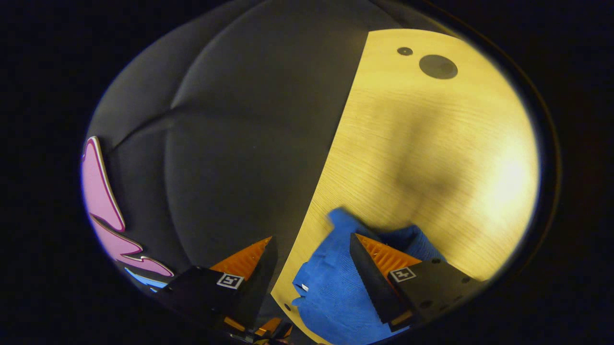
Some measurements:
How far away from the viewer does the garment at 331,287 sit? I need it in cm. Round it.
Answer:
It's roughly 20 centimetres from the lens.
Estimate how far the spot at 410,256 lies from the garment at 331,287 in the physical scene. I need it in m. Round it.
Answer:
Close to 0.20 metres.
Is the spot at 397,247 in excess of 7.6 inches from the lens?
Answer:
No
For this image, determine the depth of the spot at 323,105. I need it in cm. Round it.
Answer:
Depth: 21 centimetres.
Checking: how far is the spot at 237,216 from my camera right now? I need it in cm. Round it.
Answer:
22 centimetres or so.
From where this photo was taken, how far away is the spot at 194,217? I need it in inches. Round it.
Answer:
It's 7 inches away.
